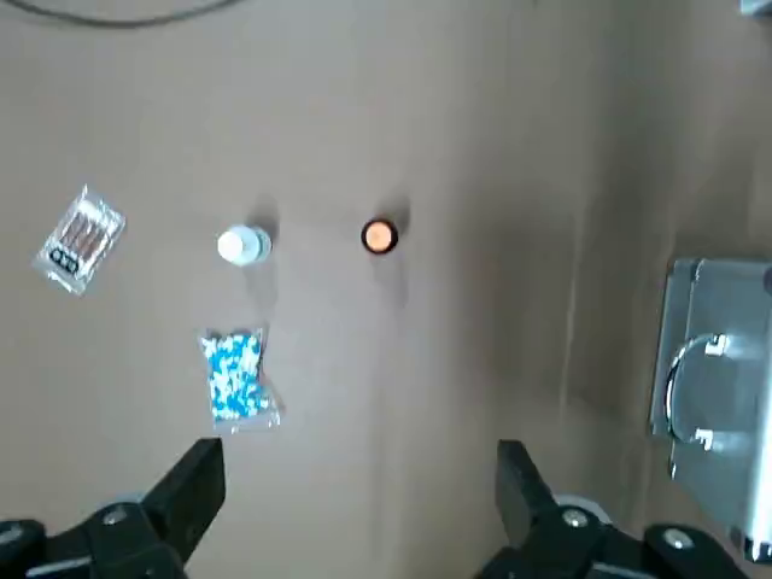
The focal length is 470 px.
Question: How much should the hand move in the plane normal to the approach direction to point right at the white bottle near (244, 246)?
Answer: Left 165 mm, up 58 mm.

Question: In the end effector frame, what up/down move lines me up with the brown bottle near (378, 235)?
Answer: Up 71 mm.

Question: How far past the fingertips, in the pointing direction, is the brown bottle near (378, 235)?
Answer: 387 mm.

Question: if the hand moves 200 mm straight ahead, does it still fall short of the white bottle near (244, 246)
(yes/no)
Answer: Yes.

